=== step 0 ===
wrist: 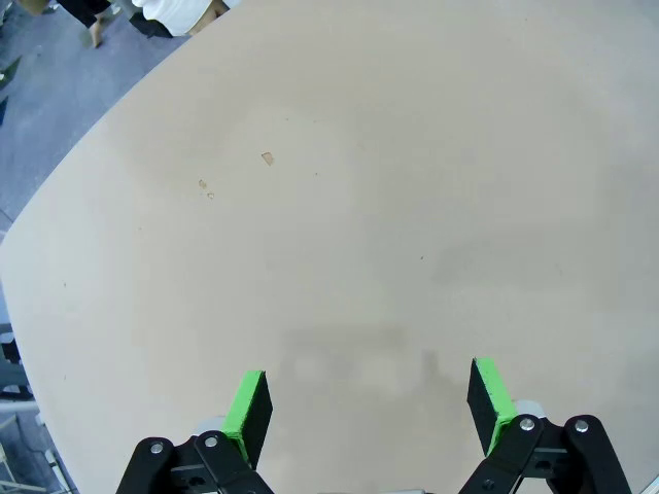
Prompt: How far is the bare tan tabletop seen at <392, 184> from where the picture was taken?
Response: 24.9 cm

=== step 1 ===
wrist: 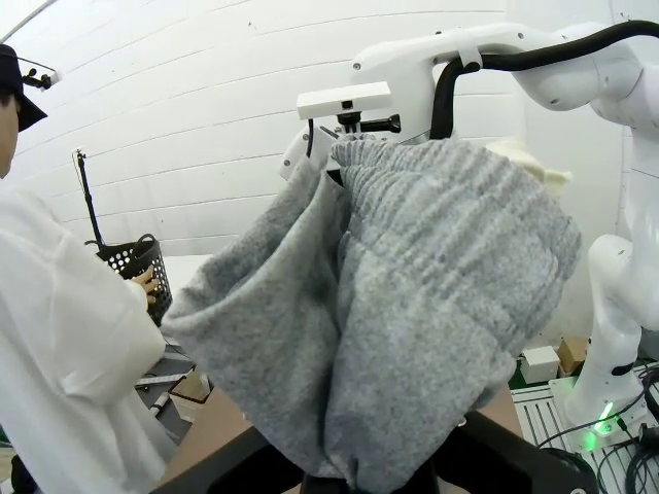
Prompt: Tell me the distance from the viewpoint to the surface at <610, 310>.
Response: 53.4 cm

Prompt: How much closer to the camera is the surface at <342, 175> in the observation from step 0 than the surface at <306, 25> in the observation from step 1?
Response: 122.9 cm

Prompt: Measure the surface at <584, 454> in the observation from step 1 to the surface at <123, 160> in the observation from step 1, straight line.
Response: 228.6 cm

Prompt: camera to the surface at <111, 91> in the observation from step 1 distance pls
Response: 169.5 cm

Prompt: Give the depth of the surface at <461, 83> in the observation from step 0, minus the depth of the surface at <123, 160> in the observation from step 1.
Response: -157.1 cm

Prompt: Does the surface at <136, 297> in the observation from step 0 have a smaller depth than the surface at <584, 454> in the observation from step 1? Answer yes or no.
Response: Yes

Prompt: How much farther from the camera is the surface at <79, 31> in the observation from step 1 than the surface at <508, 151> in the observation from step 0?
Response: 133.1 cm

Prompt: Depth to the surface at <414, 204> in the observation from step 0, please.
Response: 24.4 cm

